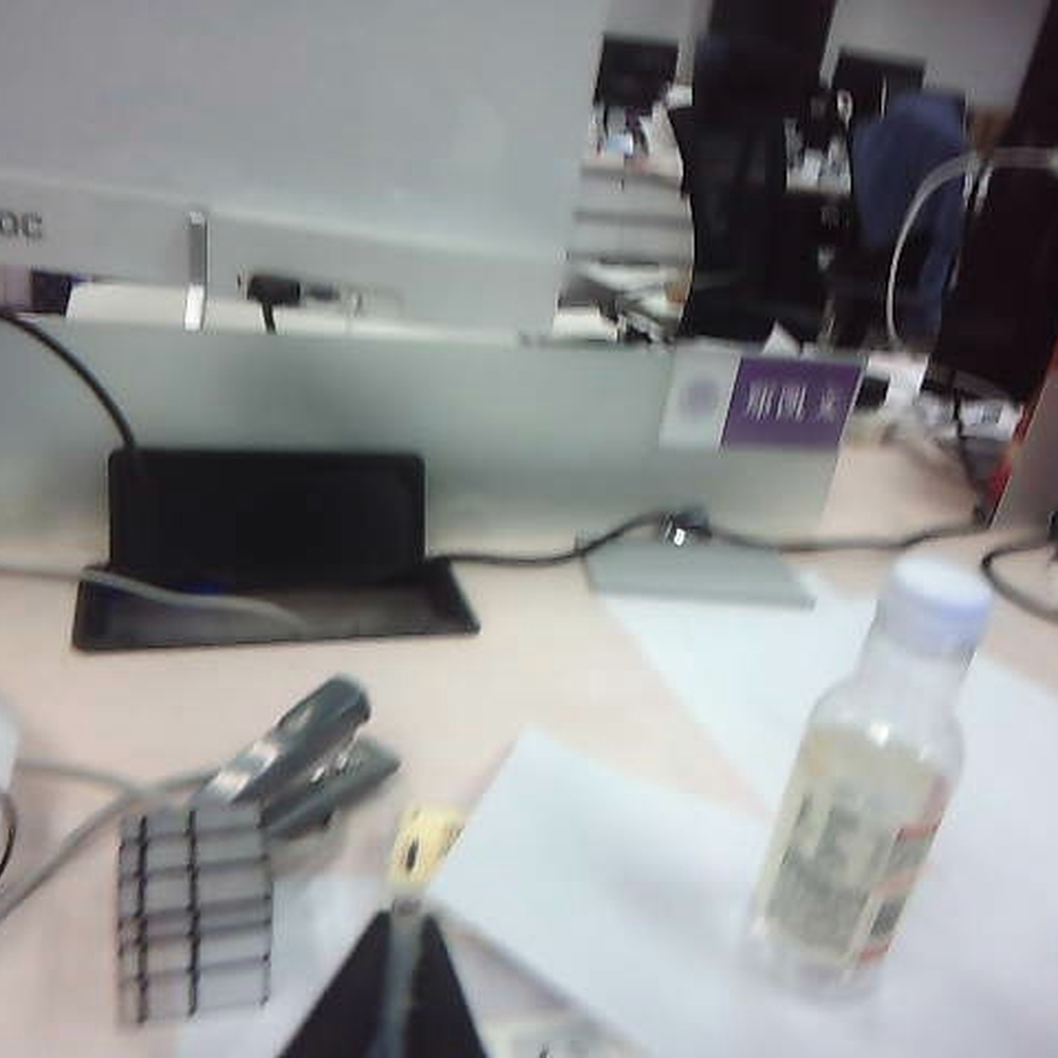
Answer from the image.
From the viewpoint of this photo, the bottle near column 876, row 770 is 41cm away.
